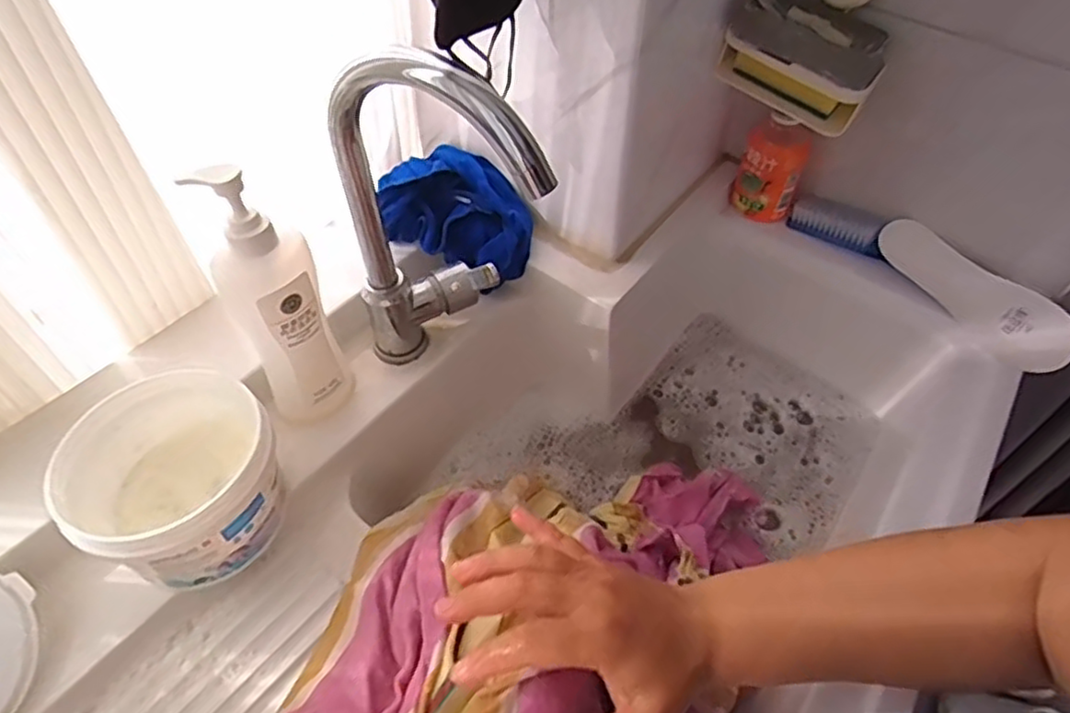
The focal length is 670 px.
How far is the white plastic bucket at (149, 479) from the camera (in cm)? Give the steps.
Edge pixels: (43, 482), (283, 482)
Physical size ≈ 16.5 cm
Size in the image = 283 - 43 = 240 px
Depth = focal length × physical size / size in the image = 670 × 16.5 / 240 = 46.1 cm
